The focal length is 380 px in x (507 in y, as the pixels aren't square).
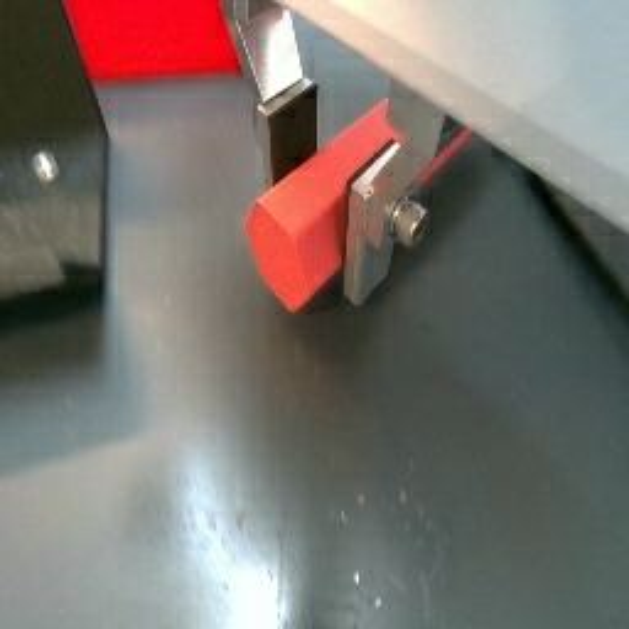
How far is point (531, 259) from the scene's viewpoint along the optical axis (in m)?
0.172

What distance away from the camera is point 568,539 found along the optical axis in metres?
0.119

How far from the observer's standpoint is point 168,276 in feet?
0.524

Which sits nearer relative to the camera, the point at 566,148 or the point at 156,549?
the point at 566,148

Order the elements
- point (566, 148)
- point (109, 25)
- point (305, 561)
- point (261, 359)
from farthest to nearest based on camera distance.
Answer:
point (109, 25), point (261, 359), point (305, 561), point (566, 148)

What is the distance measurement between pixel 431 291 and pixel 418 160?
0.220 feet

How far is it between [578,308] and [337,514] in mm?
122

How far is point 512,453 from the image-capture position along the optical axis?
0.131 metres

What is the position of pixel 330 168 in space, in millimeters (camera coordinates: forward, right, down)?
(141, 8, -40)

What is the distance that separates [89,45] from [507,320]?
0.237 metres

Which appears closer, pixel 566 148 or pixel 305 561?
pixel 566 148

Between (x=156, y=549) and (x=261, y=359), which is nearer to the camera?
(x=156, y=549)

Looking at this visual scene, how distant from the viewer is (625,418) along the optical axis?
0.452 feet

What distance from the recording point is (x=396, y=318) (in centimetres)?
15.4

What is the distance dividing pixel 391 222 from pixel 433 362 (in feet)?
0.165

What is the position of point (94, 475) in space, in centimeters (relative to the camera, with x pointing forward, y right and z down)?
(12.3, -6.9, 3.9)

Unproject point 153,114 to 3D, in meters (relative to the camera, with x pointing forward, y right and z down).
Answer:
(0.210, -0.085, -0.083)

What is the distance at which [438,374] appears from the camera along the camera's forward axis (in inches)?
5.65

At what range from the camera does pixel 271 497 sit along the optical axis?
0.122 metres

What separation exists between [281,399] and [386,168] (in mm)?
68

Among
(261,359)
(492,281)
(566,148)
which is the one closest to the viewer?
(566,148)

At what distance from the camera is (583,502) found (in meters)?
0.124

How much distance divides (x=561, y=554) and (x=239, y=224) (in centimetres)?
15.0
